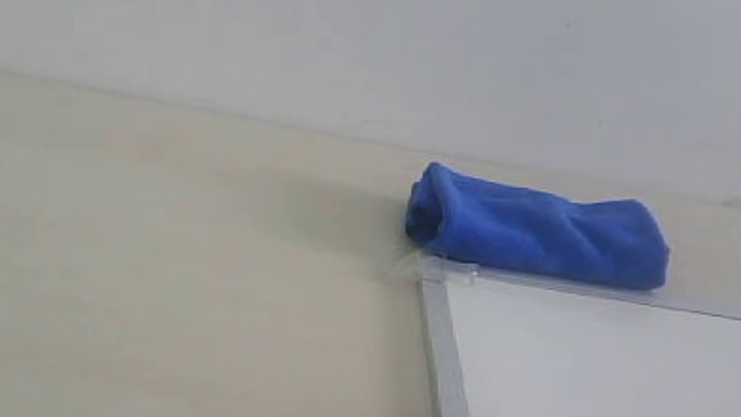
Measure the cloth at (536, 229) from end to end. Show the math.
True size ≈ 15.7 cm
Edge pixels: (409, 205), (667, 255)
Size in pixels = √((667 − 409)² + (255 − 205)²) = 263 px
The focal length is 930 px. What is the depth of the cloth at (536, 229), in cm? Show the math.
Distance from the camera = focal length × true size / size in pixels = 930 × 15.7 / 263 = 55.5 cm
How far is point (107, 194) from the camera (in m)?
0.529
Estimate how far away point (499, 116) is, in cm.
66.4
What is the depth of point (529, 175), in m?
0.680
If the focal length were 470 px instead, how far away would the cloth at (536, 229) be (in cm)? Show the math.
Distance from the camera = focal length × true size / size in pixels = 470 × 15.7 / 263 = 28.1 cm
